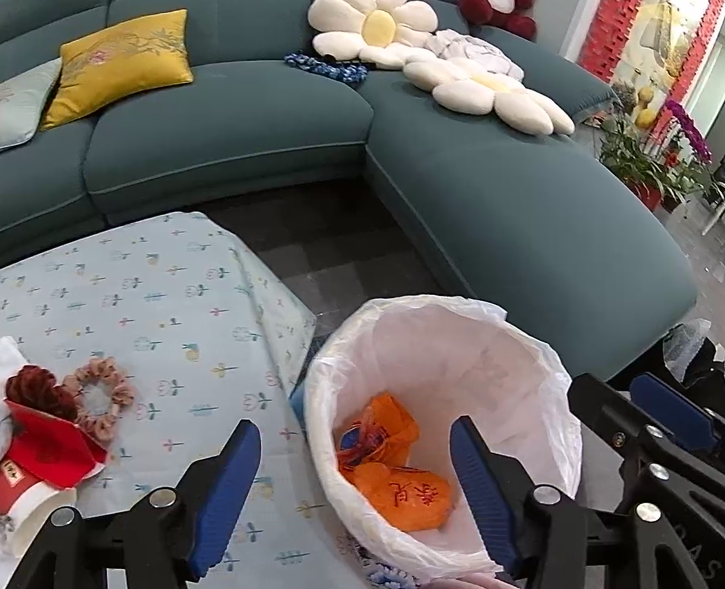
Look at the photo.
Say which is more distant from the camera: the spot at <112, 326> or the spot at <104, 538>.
spot at <112, 326>
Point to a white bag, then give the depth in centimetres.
<532, 368>, 34.3 centimeters
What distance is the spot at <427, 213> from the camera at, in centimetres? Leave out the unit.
70.2
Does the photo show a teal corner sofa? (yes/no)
Yes
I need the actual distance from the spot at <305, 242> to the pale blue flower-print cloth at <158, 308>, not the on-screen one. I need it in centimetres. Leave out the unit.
74.5
